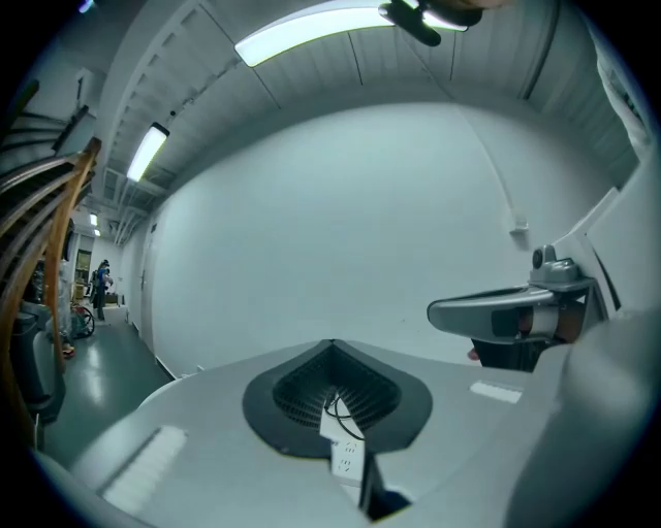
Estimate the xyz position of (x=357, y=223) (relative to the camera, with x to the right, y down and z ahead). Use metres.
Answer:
(0.111, -0.162, 0.619)

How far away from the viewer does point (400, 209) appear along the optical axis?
574mm

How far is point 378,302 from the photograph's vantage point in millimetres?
546

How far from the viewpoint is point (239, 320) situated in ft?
2.404

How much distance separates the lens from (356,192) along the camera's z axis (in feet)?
2.110

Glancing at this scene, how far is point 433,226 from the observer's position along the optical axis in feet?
1.722

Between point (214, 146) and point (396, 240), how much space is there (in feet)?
6.920

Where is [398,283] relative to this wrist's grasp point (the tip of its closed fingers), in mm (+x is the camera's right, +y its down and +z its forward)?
(236, 20, 426)

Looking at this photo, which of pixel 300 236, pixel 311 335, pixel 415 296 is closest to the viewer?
pixel 415 296

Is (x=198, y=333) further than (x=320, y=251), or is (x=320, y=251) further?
(x=198, y=333)

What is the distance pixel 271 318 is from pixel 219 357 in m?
0.522

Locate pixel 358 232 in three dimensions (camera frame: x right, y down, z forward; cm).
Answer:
(11.3, -12.2, 61.1)

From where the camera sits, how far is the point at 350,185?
65.8 centimetres

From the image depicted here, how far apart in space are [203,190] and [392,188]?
5.087ft

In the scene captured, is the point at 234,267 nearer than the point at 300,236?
No

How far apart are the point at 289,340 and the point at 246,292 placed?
1.117 feet

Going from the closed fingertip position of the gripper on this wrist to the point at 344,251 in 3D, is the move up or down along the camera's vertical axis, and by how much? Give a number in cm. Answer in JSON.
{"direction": "up", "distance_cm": 10.1}

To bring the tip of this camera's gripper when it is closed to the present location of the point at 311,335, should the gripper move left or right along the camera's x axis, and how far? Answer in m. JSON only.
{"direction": "left", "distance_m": 0.087}

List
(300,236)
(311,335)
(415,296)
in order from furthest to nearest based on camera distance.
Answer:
1. (300,236)
2. (311,335)
3. (415,296)

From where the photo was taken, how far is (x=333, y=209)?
26.13 inches

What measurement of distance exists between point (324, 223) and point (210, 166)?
150.5cm

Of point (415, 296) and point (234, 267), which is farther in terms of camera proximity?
point (234, 267)

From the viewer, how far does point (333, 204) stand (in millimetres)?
668

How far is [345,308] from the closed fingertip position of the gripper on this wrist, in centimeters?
48.8

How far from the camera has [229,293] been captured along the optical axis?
783mm

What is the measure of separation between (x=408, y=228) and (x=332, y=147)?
1.956 feet

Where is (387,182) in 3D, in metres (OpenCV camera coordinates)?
(0.246, -0.351, 0.607)
